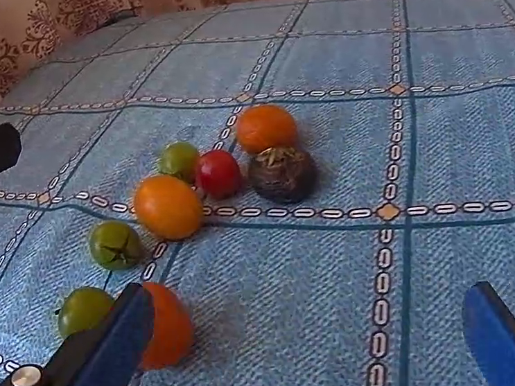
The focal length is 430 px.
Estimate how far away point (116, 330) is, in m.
0.09
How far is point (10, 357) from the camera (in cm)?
18.3
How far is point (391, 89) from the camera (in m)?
0.33
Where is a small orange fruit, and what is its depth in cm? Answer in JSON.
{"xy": [172, 333], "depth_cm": 16.6}
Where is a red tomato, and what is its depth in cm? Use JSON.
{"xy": [218, 177], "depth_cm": 25.5}
